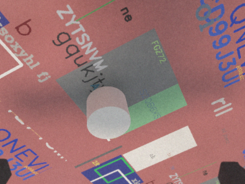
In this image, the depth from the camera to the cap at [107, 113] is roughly 14 centimeters.
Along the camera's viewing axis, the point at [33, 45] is 14 centimeters out.
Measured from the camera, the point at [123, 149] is 20 centimeters away.
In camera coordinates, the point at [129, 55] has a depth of 15 centimeters.
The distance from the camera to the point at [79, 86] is 16 centimeters.
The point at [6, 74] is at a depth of 15 centimeters.
